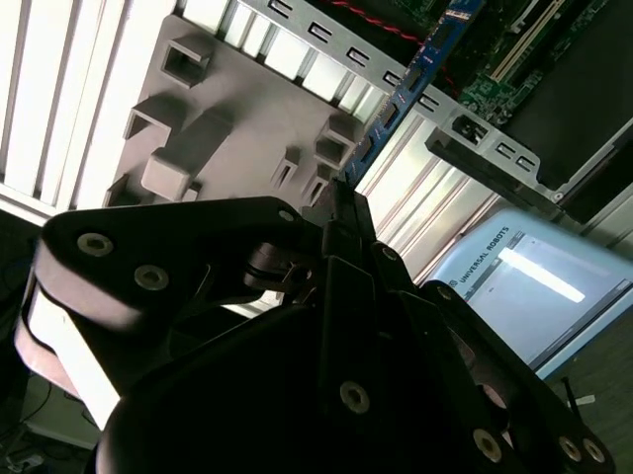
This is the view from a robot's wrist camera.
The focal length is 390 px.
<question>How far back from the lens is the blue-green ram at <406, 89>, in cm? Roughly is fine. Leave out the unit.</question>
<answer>16</answer>
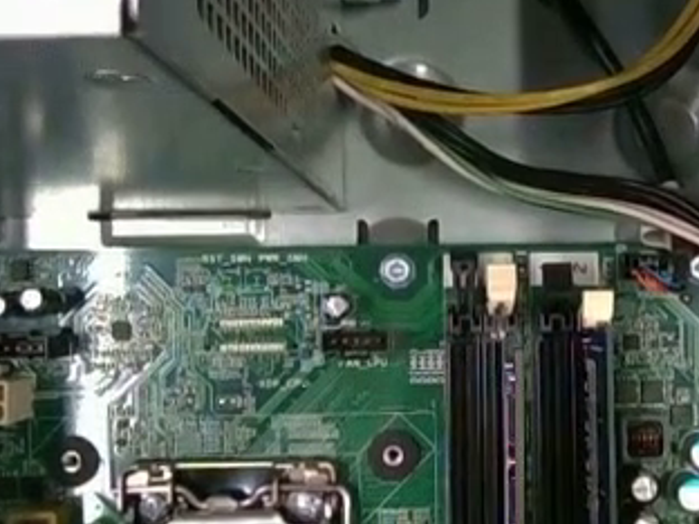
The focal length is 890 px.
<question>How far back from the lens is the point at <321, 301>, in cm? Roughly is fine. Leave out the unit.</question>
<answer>21</answer>
